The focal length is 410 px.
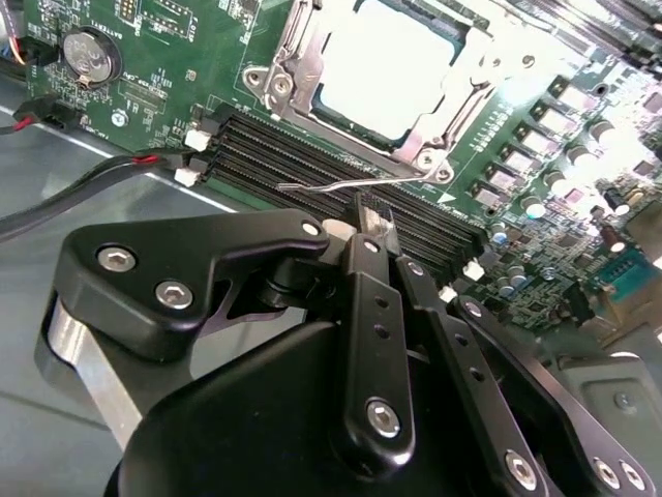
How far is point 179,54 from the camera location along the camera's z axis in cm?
17.0

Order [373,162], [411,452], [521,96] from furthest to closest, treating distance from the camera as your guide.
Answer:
1. [373,162]
2. [521,96]
3. [411,452]

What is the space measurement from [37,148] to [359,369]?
0.613 feet

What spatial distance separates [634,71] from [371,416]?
0.168 m

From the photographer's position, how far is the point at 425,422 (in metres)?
0.076

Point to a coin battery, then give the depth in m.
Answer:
[87,53], 0.168 m

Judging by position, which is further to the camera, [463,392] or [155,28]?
[155,28]

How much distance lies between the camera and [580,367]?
191 mm

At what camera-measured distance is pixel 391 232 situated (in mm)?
146

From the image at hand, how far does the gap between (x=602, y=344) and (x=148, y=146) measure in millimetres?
249

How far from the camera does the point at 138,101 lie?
18.5 centimetres

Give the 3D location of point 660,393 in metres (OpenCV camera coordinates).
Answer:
(0.141, 0.063, 0.172)

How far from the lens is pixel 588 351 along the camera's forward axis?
213 millimetres

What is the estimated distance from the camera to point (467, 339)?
0.097m

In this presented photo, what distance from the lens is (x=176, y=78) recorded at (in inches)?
6.94

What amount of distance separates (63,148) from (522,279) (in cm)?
23.4

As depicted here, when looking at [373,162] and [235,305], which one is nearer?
[235,305]

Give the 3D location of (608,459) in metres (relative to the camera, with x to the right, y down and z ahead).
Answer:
(0.057, 0.044, 0.083)
